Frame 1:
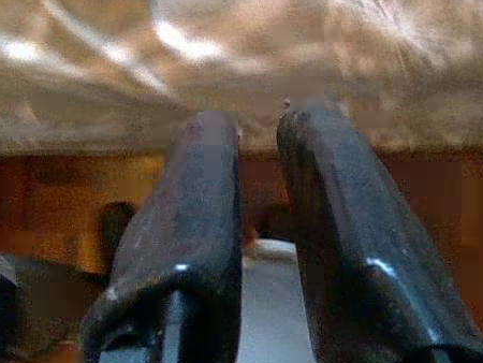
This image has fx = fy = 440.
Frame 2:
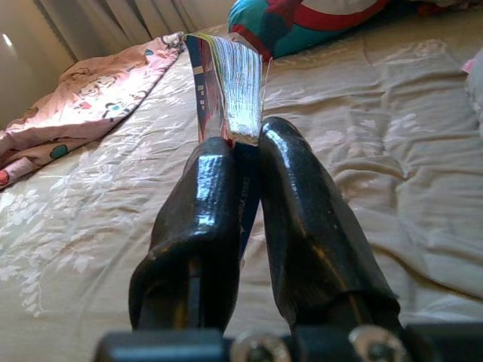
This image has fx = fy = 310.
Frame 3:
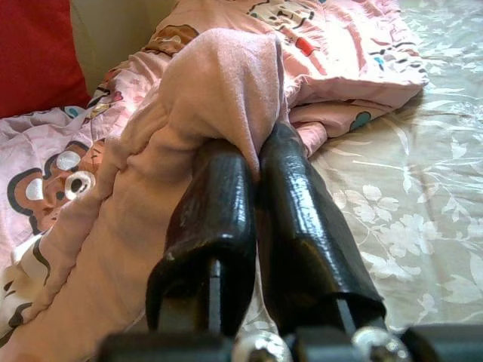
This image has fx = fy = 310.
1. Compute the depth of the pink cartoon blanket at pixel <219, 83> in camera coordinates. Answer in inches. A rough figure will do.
3 inches
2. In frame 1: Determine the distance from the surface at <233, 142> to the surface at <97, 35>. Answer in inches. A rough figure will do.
9 inches
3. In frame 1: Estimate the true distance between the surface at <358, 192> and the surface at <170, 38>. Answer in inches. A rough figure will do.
9 inches
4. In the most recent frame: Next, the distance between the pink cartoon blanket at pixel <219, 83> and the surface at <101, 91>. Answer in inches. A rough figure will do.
34 inches
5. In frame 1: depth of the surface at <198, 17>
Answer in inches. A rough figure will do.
10 inches
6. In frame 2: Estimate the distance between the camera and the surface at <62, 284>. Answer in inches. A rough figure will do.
18 inches
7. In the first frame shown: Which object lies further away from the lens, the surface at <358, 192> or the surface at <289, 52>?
The surface at <289, 52>
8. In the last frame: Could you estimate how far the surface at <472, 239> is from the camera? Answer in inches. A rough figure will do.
16 inches
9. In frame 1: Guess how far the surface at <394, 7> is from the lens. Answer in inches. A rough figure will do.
9 inches
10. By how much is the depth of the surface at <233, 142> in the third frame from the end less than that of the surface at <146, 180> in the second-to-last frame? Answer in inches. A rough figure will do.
21 inches
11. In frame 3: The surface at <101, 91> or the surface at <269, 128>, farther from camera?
The surface at <101, 91>
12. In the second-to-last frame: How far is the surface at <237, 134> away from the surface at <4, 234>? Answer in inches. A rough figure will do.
29 inches
